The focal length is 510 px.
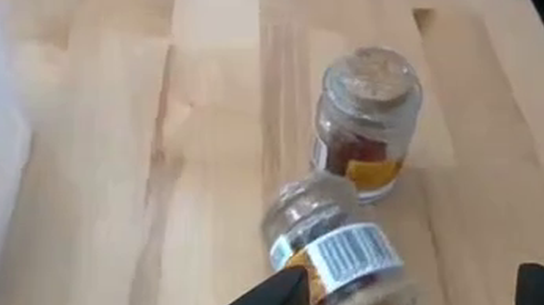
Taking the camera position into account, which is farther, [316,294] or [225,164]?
[225,164]

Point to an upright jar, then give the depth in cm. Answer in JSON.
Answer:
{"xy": [367, 117], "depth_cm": 18.9}

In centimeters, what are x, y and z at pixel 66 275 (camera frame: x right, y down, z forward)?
(-7.3, 4.5, 19.5)

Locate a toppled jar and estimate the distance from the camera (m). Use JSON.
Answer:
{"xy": [335, 258], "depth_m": 0.160}

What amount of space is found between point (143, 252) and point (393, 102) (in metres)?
0.110

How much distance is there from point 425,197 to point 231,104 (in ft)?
0.339

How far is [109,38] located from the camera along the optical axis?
285 mm

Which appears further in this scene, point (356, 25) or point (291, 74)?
point (356, 25)

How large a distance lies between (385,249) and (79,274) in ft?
0.367

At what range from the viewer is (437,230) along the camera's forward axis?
0.214 m

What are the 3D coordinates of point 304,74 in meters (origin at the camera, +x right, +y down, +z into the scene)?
(0.018, -0.041, 0.276)

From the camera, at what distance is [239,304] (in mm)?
85

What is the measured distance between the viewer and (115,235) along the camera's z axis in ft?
0.680

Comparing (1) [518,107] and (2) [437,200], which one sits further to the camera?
(1) [518,107]

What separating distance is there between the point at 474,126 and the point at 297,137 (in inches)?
3.70

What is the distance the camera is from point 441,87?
27.7 cm

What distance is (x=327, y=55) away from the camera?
11.31 inches

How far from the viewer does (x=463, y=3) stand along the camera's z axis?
0.333m

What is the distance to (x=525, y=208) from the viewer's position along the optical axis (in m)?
0.224
